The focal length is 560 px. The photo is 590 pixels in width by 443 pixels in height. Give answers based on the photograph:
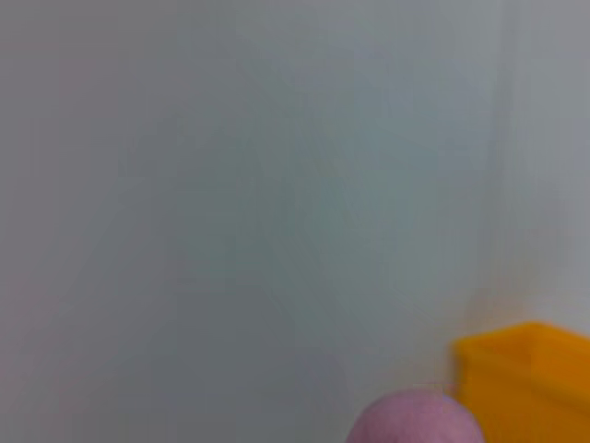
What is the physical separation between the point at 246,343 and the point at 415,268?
155mm

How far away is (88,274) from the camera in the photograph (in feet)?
0.88

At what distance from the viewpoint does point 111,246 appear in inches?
10.74

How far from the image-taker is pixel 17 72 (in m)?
0.23

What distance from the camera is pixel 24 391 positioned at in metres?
0.26

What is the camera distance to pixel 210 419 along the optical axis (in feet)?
1.08

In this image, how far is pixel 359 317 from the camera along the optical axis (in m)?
0.39

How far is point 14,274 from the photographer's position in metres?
0.25

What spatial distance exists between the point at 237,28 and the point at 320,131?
80 millimetres

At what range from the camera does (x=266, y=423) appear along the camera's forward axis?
357 mm

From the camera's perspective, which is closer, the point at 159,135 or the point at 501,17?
the point at 159,135

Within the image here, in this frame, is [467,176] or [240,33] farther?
[467,176]

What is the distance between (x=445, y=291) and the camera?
456 mm

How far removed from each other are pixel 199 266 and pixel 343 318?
124 mm

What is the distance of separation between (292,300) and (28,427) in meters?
0.16

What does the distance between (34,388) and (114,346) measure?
40 millimetres

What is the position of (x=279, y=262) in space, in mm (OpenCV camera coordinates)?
(-6, 24, 340)

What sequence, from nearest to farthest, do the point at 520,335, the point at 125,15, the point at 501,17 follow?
the point at 125,15, the point at 501,17, the point at 520,335

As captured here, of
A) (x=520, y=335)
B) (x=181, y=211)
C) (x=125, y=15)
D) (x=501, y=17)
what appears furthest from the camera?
(x=520, y=335)

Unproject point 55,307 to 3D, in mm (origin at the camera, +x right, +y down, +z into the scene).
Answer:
(-108, 39, 262)

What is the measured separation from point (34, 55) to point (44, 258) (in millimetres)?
88

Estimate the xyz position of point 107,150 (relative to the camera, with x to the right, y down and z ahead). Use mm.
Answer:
(-85, -34, 263)

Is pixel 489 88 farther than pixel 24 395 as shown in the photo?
Yes
